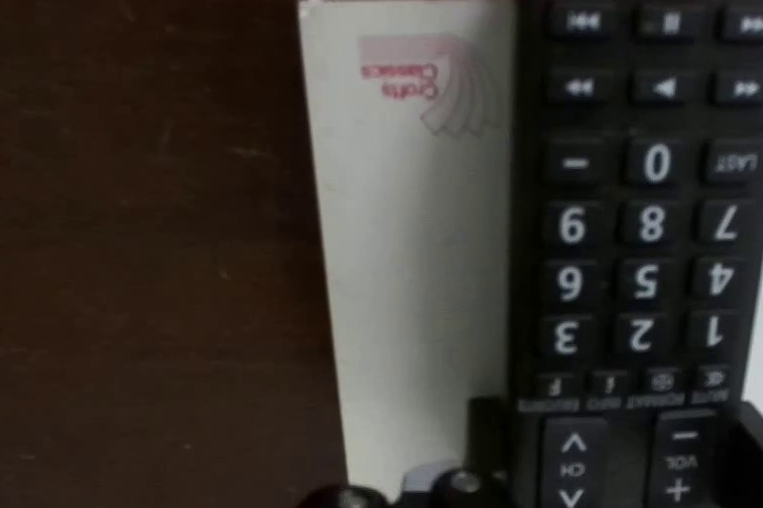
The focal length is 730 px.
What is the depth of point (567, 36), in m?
0.118
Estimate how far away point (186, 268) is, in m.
0.153
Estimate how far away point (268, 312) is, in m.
0.159
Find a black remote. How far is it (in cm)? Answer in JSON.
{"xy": [651, 69], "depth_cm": 12.2}
